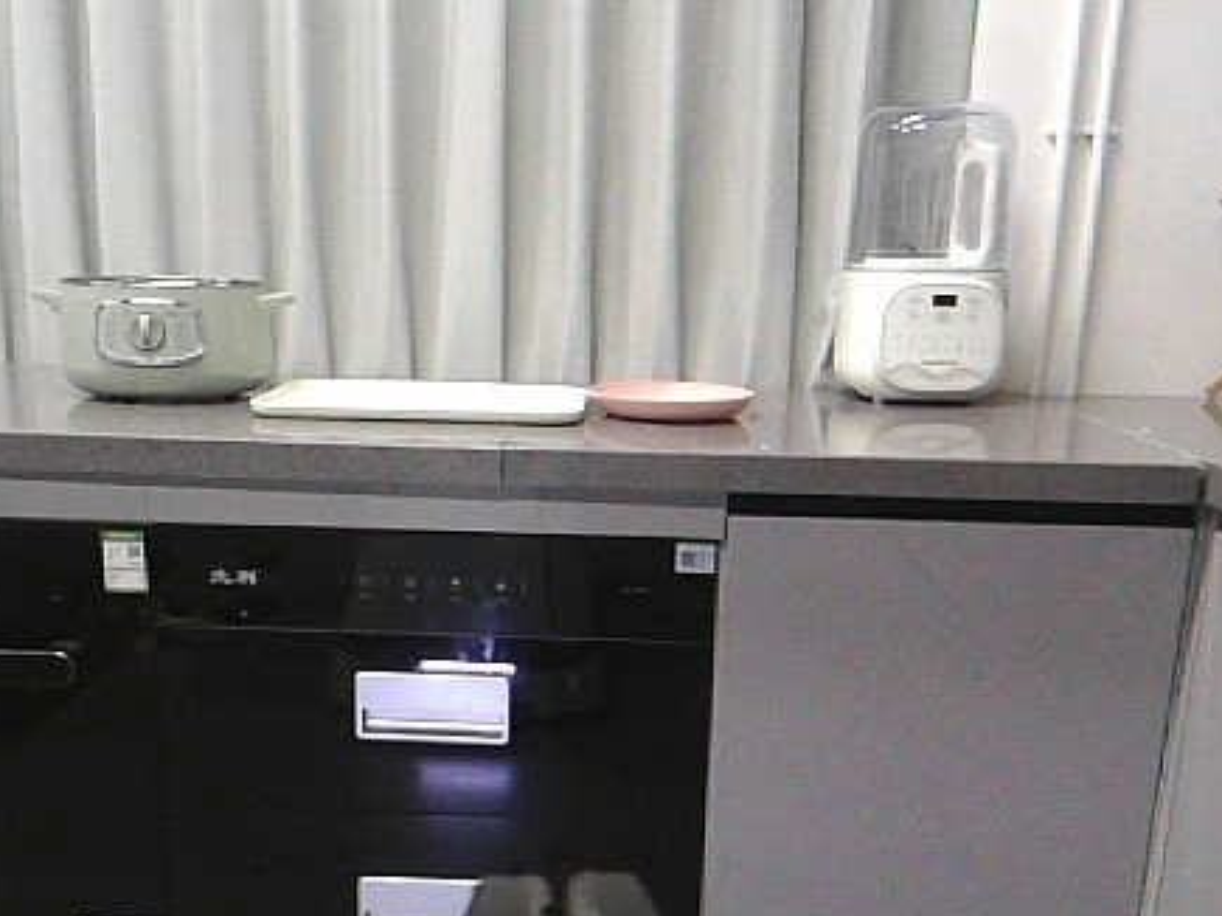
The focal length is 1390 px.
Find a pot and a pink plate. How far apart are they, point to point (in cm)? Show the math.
Pot: pixel (178, 338), depth ≈ 160.2 cm
Pink plate: pixel (647, 400), depth ≈ 157.4 cm
Gap in the image plane ≈ 54.1 cm
Depth gap = 160.2 - 157.4 = 2.8 cm
Distance = √(gap in the image plane² + depth gap²) = √(54.1² + 2.8²) = 54.2 cm
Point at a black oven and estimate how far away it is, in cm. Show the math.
Position in the image: (408, 717)
Edges: (166, 791), (703, 803)
Size in the image = √((703 - 166)² + (803 - 791)²) = 537 px
Physical size ≈ 58.6 cm
Distance = focal length · physical size / size in the image = 1390 · 58.6 / 537 = 151.7 cm
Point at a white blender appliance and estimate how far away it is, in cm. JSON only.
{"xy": [920, 293], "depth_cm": 174.1}
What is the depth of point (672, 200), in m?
1.913
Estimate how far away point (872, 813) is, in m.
1.496
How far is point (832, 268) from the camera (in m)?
1.949
